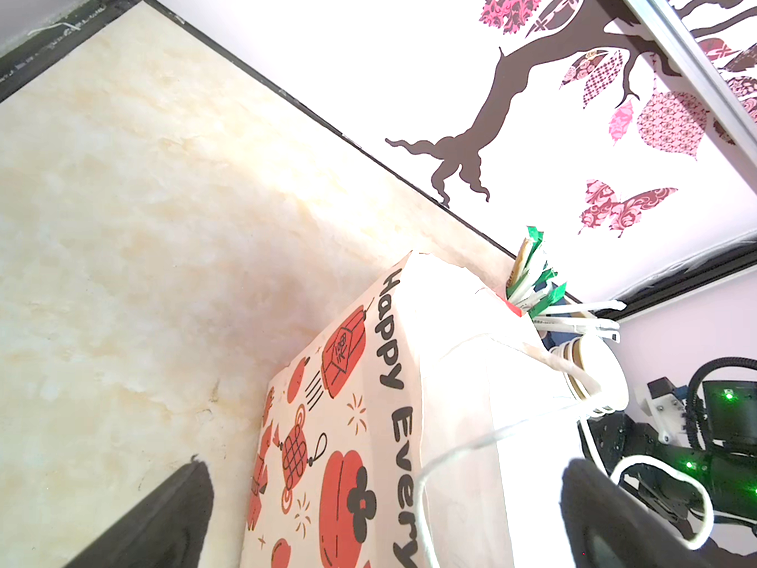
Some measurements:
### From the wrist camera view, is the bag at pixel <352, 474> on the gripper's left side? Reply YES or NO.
YES

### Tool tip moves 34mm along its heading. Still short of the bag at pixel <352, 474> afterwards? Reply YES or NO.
YES

